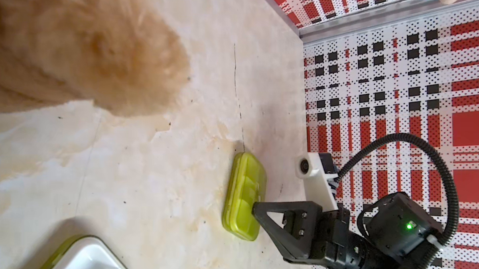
(1) how long is the green lid @ (246, 191) actually, not in the image
Measure in centimetres.
Solution: 9.7 cm
